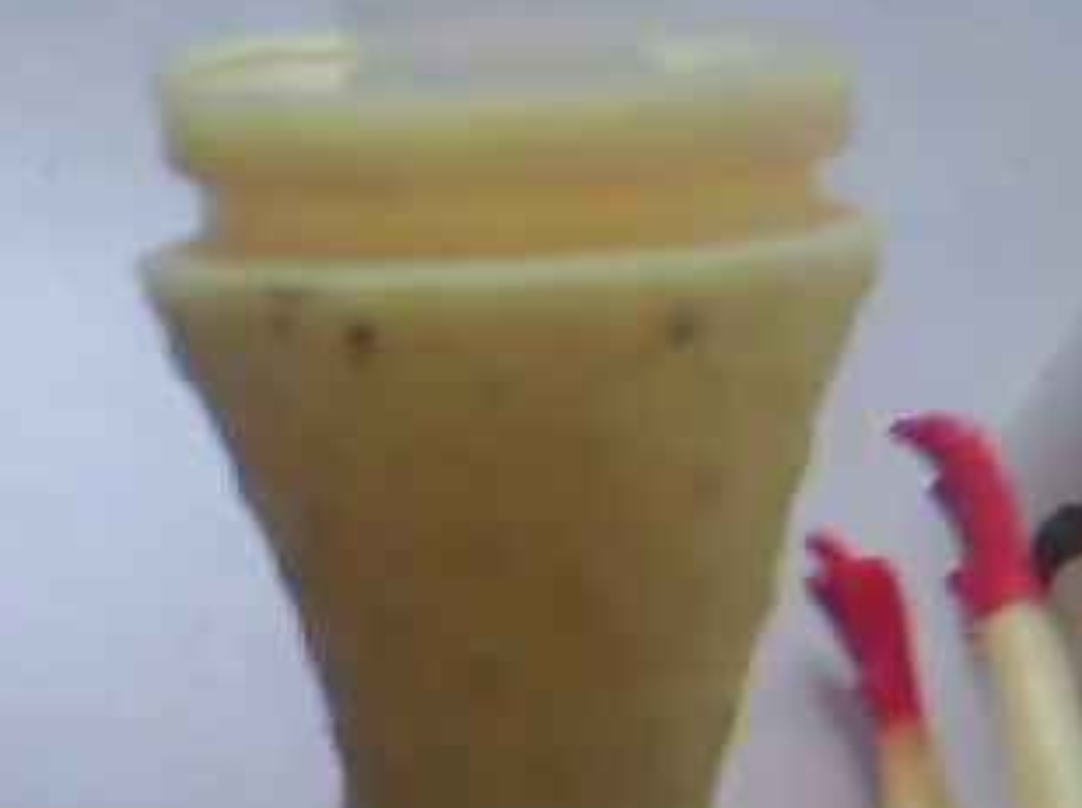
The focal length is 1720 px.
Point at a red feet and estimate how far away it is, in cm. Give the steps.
Position in the image: (856, 589)
Edge pixels: (832, 537), (917, 718)
Size in pixels = √((917 - 832)² + (718 - 537)²) = 200 px
Physical size ≈ 4.5 cm
Distance from the camera = focal length × physical size / size in pixels = 1720 × 4.5 / 200 = 38.7 cm
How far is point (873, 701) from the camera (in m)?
0.363
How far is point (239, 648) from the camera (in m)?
0.359
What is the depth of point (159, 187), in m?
0.414
